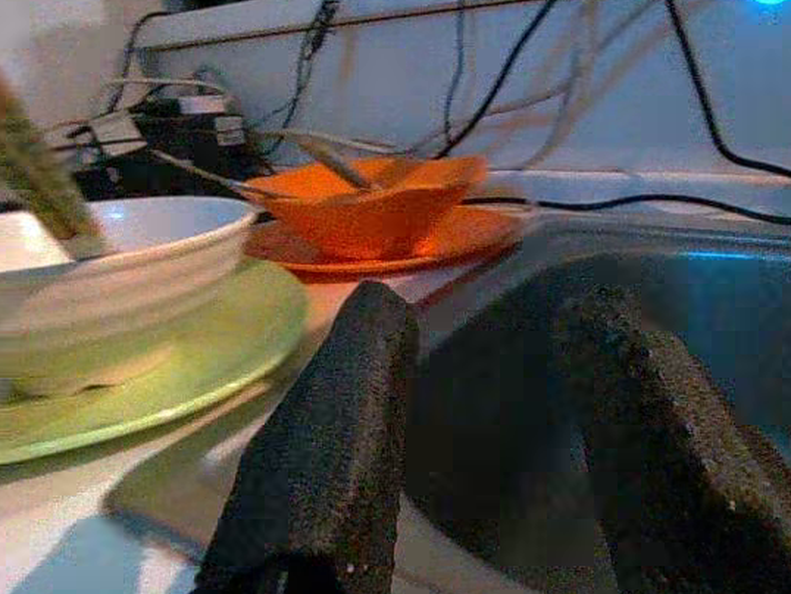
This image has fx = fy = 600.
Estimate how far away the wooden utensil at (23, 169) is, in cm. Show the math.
True span ≈ 1.7 cm
Edges: (2, 184), (52, 151)
Span in the image = √((52 - 2)² + (184 - 151)²) = 60 px
Depth = focal length × true span / span in the image = 600 × 1.7 / 60 = 17.0 cm
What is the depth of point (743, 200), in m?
0.477
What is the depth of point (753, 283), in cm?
38.4
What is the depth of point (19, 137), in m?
0.164
